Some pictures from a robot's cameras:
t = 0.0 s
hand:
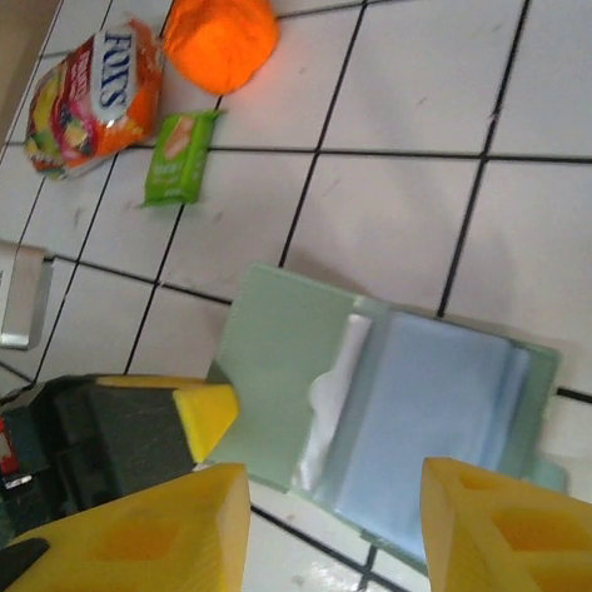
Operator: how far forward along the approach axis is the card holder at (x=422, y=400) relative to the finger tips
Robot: approximately 10.6 cm
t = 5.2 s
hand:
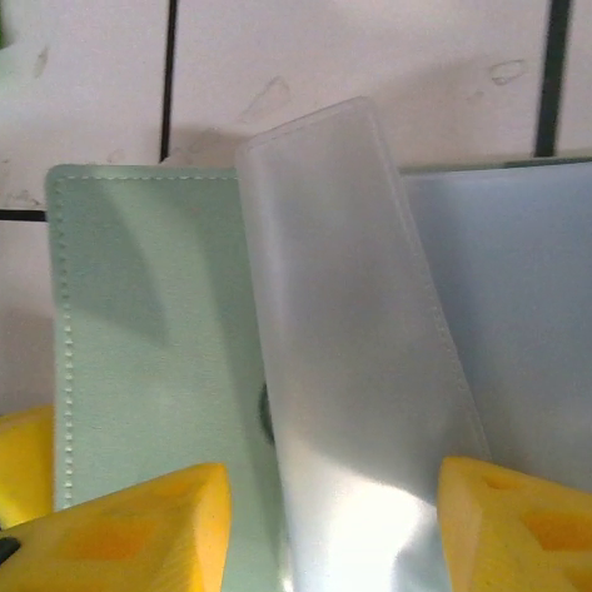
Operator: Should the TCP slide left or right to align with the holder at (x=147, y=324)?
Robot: left
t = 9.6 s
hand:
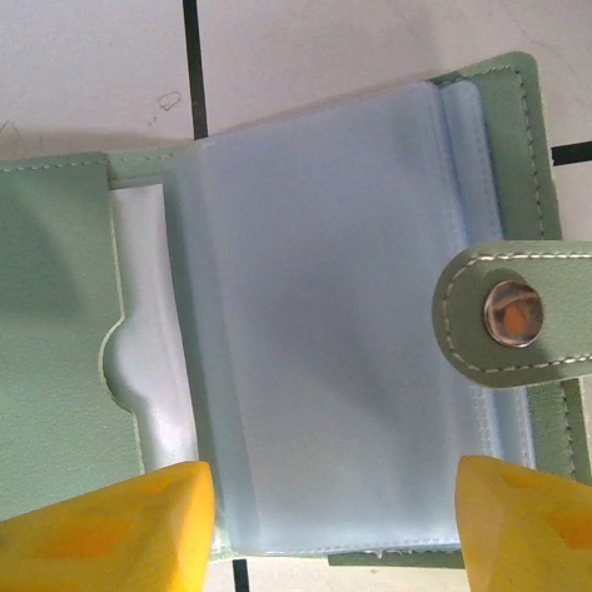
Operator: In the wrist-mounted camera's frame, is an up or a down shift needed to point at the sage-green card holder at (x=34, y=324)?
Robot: up
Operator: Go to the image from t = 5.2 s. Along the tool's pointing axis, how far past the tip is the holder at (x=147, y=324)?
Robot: approximately 3.1 cm
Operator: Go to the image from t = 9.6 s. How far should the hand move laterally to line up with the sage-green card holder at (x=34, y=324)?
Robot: left: 7.3 cm
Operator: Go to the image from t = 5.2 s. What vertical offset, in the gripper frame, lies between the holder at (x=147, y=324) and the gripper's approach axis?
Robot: up: 1.8 cm
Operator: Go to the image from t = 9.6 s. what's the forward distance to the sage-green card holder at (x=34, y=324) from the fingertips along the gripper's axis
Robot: approximately 3.8 cm
